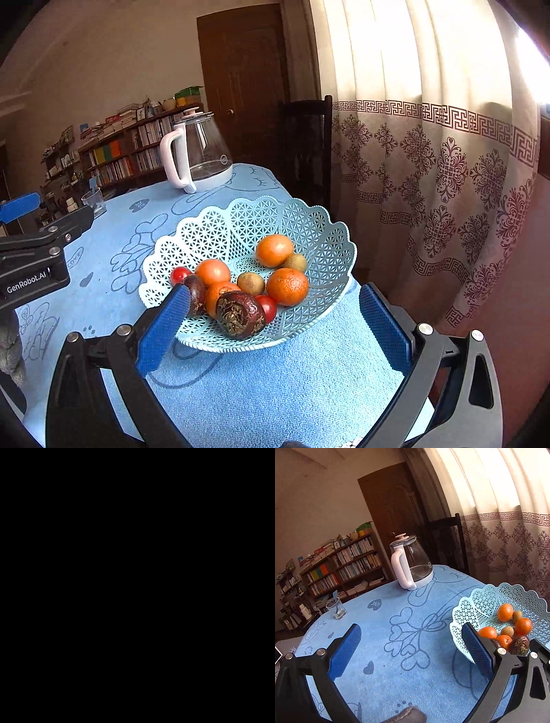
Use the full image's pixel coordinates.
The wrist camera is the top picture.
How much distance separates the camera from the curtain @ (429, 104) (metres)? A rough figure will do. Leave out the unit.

0.34

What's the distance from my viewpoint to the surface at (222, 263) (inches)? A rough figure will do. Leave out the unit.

8

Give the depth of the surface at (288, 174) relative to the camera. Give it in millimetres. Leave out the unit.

1442

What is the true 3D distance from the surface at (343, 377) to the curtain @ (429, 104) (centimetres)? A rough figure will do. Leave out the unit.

57

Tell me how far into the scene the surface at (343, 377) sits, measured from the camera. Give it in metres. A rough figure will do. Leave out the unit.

0.12

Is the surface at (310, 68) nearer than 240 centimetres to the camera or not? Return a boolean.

true

